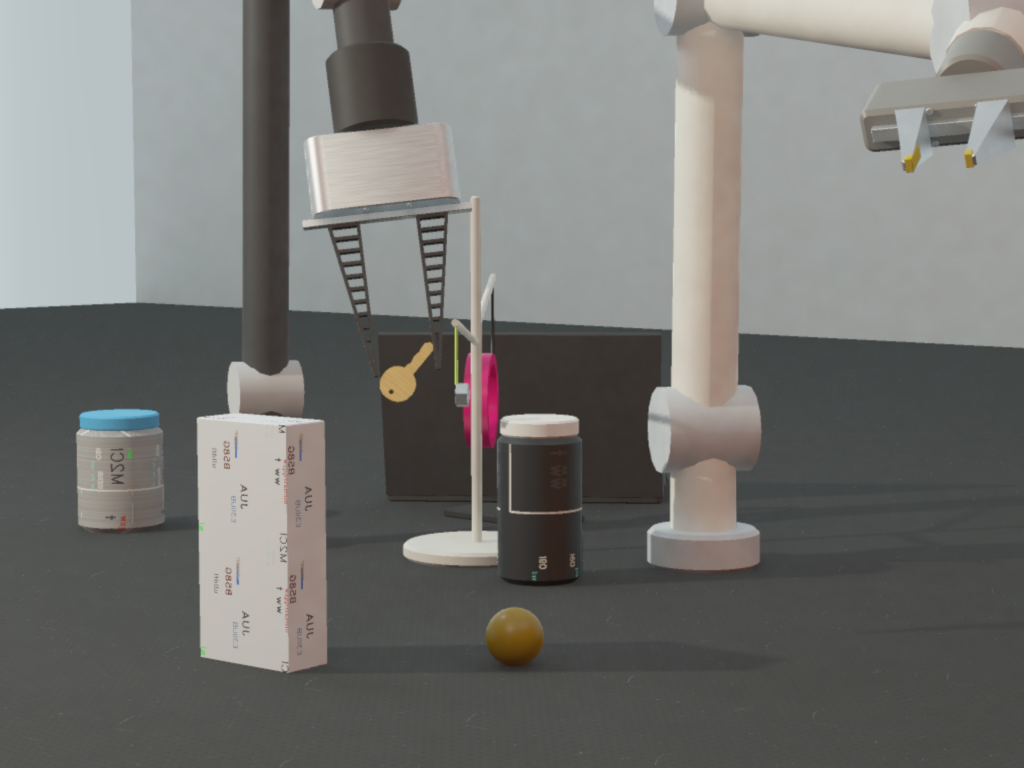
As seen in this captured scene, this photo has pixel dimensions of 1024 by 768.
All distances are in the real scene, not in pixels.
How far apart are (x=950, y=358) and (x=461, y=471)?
237.2cm

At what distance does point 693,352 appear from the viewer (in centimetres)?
201.0

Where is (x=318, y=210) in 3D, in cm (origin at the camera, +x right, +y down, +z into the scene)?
(-14.9, -13.4, 170.0)

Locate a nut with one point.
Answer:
[462, 395]

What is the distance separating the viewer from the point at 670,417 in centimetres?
200.2

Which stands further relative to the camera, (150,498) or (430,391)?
(430,391)

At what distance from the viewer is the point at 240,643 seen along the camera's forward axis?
1.623 m

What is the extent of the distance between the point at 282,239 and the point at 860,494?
31.11 inches

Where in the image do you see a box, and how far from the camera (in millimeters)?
(262, 541), 1602 millimeters

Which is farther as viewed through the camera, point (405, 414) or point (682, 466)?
point (405, 414)

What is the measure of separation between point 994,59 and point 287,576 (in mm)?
626

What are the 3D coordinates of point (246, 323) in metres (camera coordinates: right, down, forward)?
(-0.257, -0.059, 2.139)

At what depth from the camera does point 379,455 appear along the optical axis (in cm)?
293.3

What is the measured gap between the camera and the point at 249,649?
1618 mm

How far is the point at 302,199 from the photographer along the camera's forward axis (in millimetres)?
6606

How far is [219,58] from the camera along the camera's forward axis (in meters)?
6.834

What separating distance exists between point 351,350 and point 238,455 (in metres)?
3.322

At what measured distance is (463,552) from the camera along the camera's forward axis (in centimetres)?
204.7

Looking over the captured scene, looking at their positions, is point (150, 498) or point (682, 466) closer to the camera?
point (682, 466)
